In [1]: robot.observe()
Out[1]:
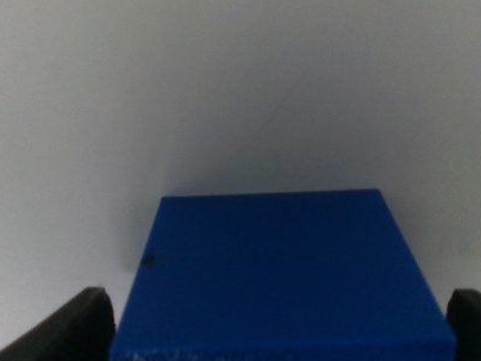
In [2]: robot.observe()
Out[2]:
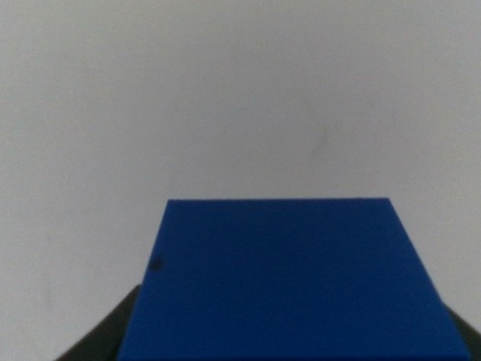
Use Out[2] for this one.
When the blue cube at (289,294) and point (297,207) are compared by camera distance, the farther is point (297,207).
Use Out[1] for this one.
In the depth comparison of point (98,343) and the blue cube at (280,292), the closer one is the blue cube at (280,292).
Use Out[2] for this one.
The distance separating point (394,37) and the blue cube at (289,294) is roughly 7.7 in.
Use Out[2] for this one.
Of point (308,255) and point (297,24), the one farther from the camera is point (297,24).
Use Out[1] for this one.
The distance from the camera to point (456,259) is 5.1 in.
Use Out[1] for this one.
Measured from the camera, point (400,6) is 4.3 in away.
